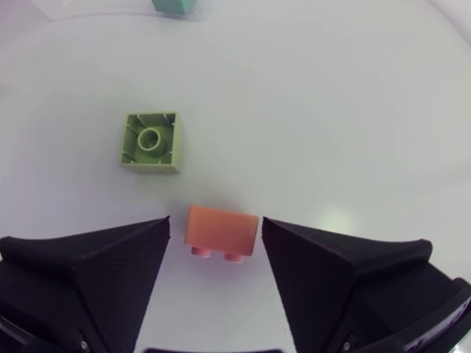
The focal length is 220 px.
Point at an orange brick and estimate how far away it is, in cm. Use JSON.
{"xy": [222, 233], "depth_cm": 10.4}
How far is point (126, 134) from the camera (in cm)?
11.7
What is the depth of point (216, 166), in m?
0.136
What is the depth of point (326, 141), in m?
0.139
